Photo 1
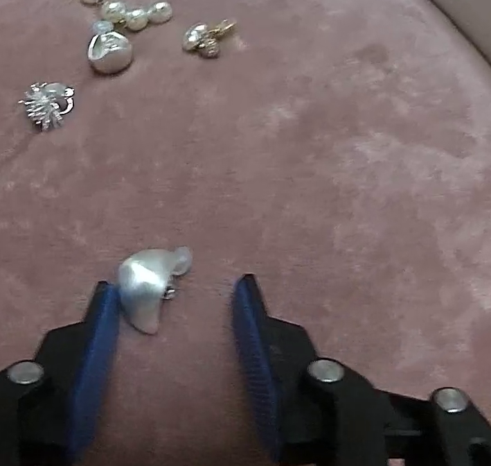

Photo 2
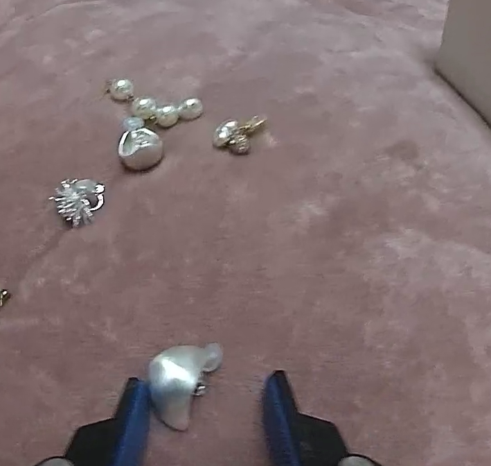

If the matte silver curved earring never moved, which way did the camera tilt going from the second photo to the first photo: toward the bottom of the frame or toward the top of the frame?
Toward the bottom of the frame.
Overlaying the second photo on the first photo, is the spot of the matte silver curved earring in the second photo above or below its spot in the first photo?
Below.
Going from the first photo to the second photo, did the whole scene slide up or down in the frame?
Down.
